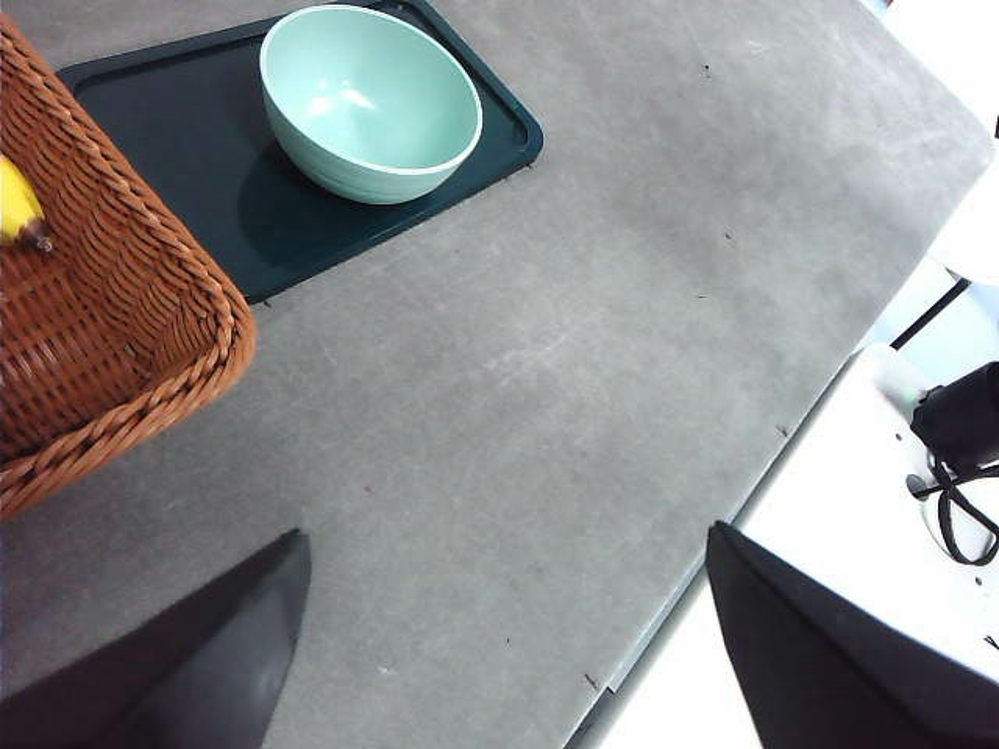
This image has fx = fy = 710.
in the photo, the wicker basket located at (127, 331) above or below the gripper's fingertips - above
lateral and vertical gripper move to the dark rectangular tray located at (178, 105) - 18.7 cm left, 7.3 cm up
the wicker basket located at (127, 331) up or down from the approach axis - down
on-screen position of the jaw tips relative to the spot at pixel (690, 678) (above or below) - above
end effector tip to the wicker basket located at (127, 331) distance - 26.5 cm
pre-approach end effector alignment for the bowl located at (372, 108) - 8.8 cm left, 7.2 cm up
